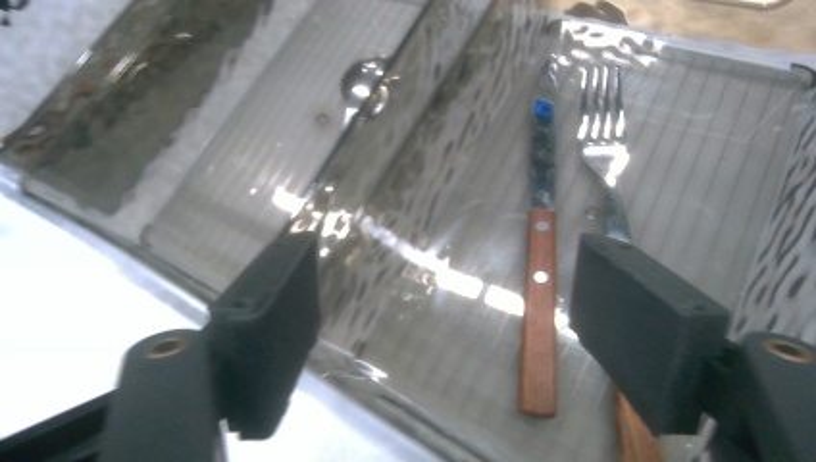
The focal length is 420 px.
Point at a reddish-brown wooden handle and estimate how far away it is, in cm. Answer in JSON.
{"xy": [539, 347], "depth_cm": 19.1}
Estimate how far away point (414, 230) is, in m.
0.220
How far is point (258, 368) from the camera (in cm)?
6.7
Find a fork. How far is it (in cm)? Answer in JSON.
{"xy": [601, 129], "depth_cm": 24.1}
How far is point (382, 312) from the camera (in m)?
0.222
